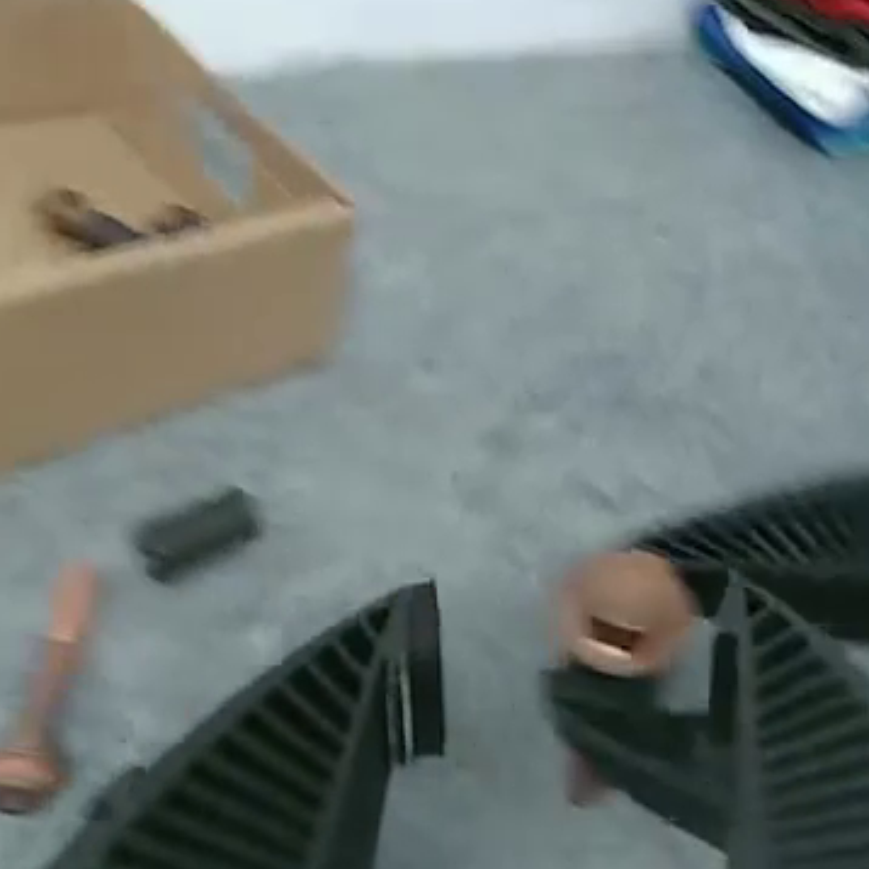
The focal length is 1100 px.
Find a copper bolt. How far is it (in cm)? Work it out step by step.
Location: (25, 770)
Endpoints: (7, 811), (96, 596)
Size in pixels = √((96 - 7)² + (811 - 596)²) = 233 px
True size ≈ 5.1 cm
Distance from the camera = focal length · true size / size in pixels = 1100 · 5.1 / 233 = 24.1 cm
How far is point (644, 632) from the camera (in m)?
0.166
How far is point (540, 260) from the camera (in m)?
0.395
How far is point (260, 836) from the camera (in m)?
0.091
